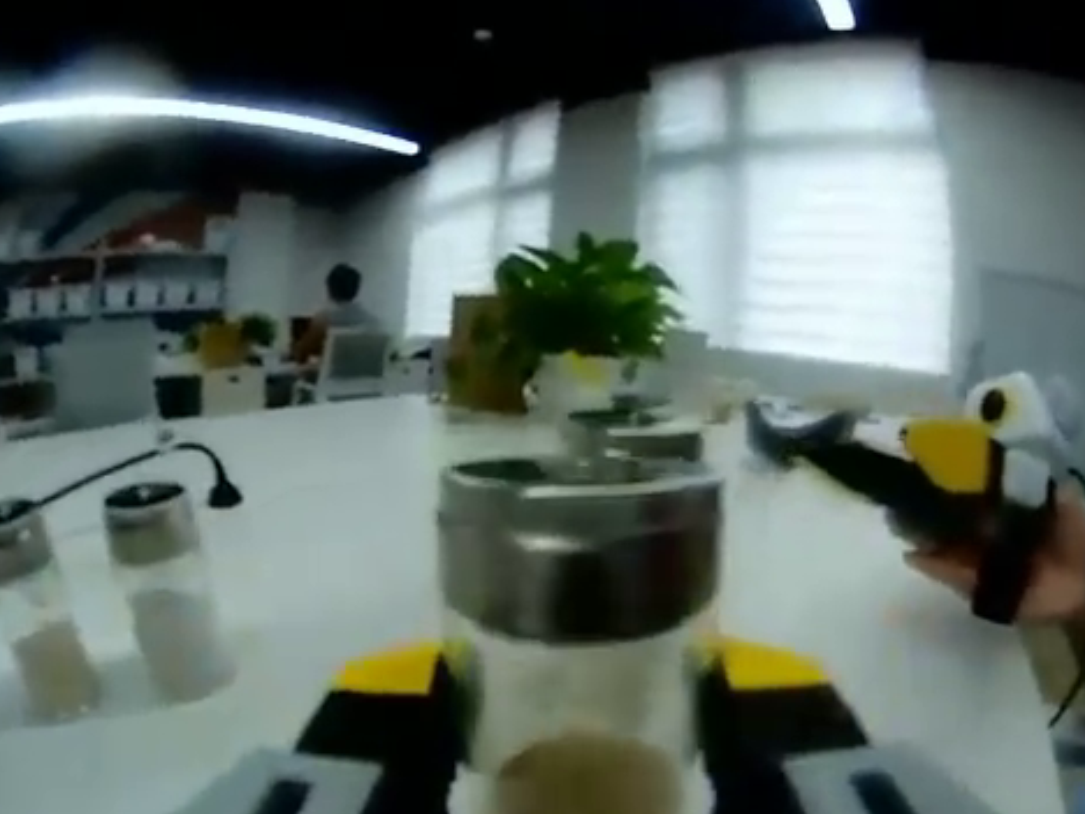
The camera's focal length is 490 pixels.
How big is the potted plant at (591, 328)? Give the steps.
Physical size ≈ 33.6 cm
Edge pixels: (517, 254), (637, 374)
Size in the image = √((637 - 517)² + (374 - 254)²) = 170 px
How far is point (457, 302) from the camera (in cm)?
104.7
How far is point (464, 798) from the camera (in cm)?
12.6
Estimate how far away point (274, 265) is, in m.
4.019
